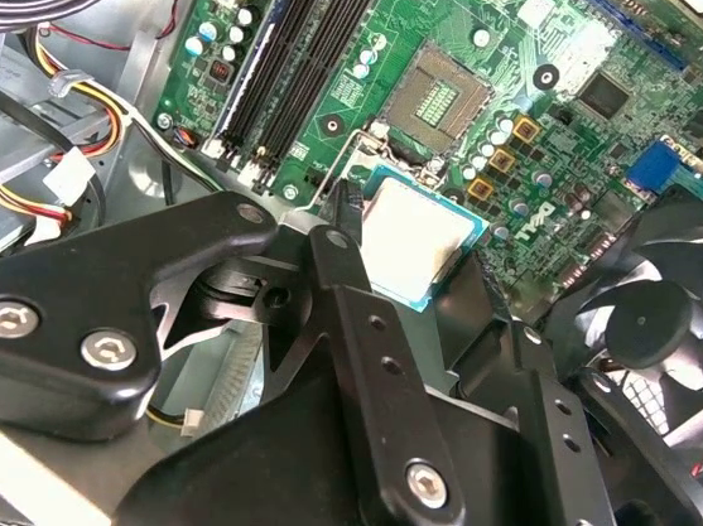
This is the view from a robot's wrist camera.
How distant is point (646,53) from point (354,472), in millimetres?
250 mm
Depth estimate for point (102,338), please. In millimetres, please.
65 mm
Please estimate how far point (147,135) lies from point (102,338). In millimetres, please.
217 mm
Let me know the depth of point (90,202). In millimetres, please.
249 mm
